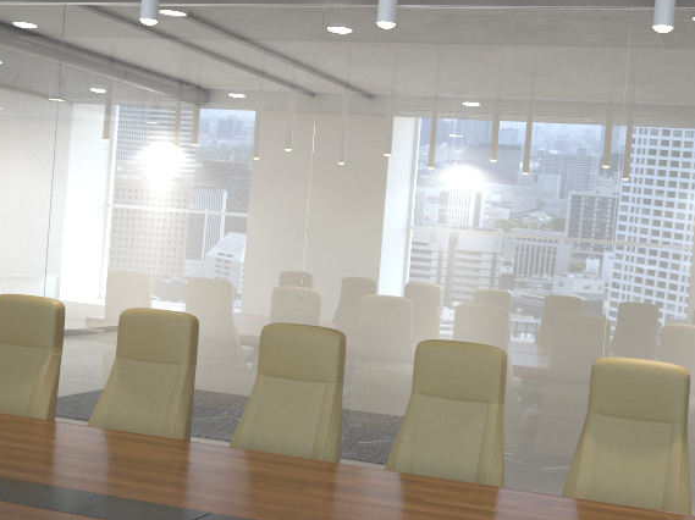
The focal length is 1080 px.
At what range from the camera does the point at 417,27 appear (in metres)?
6.89

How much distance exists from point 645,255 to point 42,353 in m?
3.45

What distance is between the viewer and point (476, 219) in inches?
265

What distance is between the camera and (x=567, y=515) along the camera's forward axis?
3893 millimetres

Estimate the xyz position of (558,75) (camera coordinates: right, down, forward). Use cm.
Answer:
(129, -113, 655)

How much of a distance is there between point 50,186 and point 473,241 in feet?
10.3

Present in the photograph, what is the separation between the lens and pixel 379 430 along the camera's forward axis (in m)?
6.95

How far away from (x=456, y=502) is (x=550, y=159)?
310 centimetres

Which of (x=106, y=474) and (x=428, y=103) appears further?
(x=428, y=103)

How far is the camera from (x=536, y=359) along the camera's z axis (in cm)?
658

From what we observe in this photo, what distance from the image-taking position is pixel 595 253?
6.45 m

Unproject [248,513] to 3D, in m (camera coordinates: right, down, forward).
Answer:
(-0.33, 0.85, 3.65)

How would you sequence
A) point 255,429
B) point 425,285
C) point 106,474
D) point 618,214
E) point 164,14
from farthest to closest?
point 164,14 > point 425,285 > point 618,214 > point 255,429 > point 106,474

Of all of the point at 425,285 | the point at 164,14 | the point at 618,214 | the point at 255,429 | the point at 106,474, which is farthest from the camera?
the point at 164,14

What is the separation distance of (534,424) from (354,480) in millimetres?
2588

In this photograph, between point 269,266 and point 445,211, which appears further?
point 269,266

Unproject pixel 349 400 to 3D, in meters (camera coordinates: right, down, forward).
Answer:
(0.02, 0.91, 7.03)

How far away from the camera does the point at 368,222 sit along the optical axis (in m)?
7.00

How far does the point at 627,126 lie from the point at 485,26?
43.2 inches

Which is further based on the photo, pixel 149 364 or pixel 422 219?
pixel 422 219

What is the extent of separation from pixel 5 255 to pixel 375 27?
3207 millimetres

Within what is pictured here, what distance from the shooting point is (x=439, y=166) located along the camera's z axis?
682 centimetres

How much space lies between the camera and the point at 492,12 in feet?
22.0
